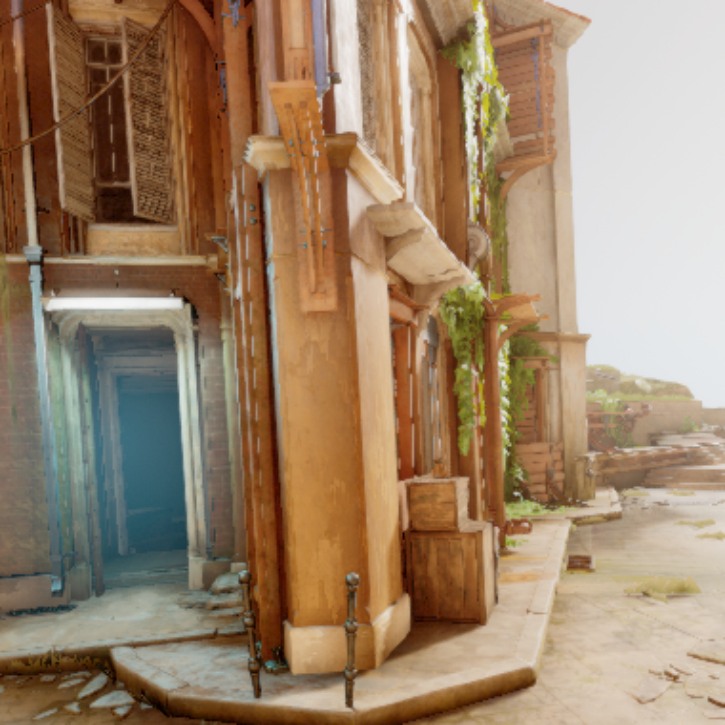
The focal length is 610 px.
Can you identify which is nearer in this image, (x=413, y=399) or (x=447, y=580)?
(x=447, y=580)

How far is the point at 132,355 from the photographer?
10.8 metres

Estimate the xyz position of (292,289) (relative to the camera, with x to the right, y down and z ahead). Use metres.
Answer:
(-0.58, -0.58, 5.45)

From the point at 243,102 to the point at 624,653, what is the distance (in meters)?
6.69

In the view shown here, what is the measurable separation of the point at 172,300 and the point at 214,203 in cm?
142

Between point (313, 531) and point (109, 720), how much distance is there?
2.23 metres

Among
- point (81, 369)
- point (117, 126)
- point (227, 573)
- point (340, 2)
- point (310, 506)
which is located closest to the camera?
point (310, 506)

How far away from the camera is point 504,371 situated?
14510 mm

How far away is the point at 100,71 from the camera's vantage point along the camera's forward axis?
1146cm

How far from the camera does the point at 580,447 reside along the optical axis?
16.4 metres

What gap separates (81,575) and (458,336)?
6.68 meters

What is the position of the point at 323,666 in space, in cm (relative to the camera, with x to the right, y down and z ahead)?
(-34, 266, 499)

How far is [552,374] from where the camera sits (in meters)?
16.3

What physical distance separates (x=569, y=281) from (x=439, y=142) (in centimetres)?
781

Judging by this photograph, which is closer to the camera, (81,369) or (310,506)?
(310,506)

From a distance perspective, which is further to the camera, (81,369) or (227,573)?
(81,369)

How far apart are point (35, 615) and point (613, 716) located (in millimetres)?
6791

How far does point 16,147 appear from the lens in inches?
307

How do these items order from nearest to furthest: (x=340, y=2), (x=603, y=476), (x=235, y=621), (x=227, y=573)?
1. (x=340, y=2)
2. (x=235, y=621)
3. (x=227, y=573)
4. (x=603, y=476)

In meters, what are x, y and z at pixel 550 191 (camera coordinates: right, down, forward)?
(5.16, -4.49, 17.37)

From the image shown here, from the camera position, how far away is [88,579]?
818cm

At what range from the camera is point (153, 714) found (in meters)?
4.71

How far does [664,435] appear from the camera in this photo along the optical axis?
25.3 meters
